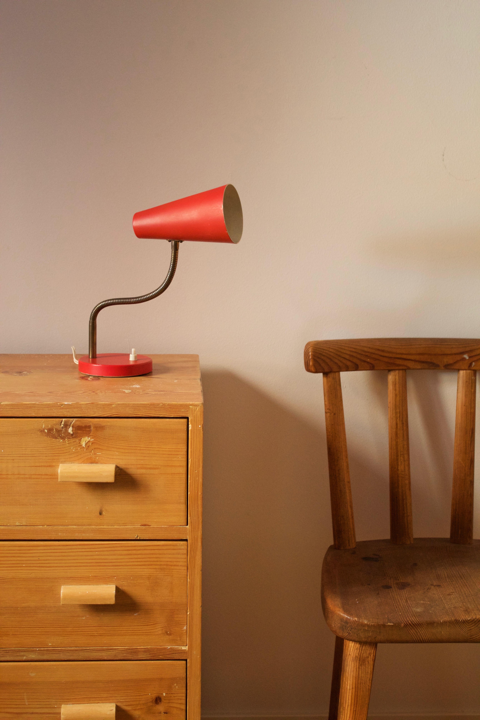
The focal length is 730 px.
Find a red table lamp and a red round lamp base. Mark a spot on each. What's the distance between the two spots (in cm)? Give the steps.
Red table lamp: at (172, 228), depth ~ 118.3 cm
Red round lamp base: at (115, 365), depth ~ 120.9 cm
Difference across the image ~ 24.1 cm
Depth difference = 120.9 - 118.3 = 2.6 cm
Straight-line distance = sqrt(difference across the image**2 + depth difference**2) = sqrt(24.1**2 + 2.6**2) = 24.2 cm
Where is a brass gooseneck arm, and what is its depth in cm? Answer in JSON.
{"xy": [129, 300], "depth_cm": 124.8}
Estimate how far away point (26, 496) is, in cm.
107.5
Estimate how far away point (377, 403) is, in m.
1.532
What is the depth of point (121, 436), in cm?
106.5
